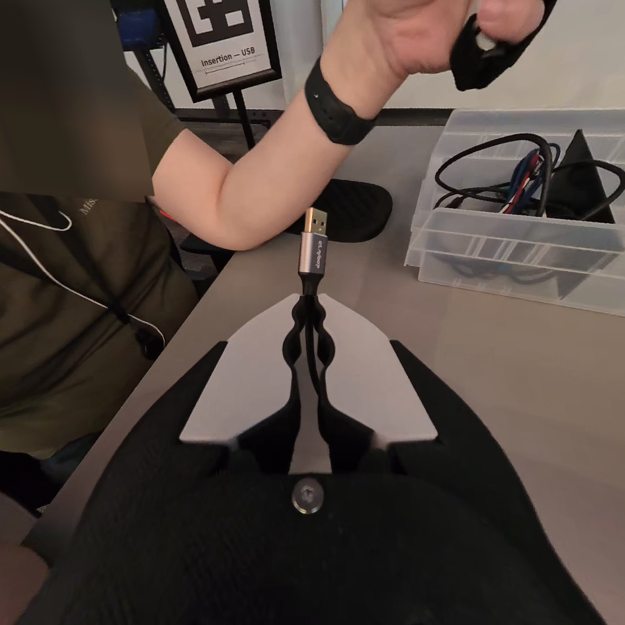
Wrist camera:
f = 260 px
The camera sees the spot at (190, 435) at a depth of 6 centimeters.
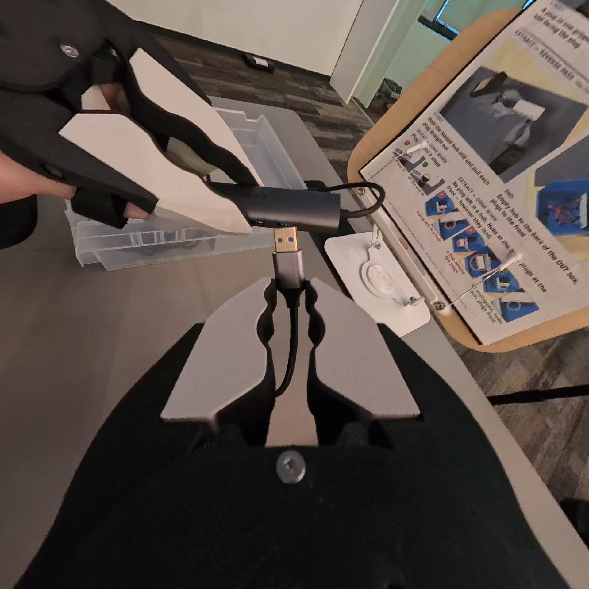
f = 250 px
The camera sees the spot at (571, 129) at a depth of 24 centimeters.
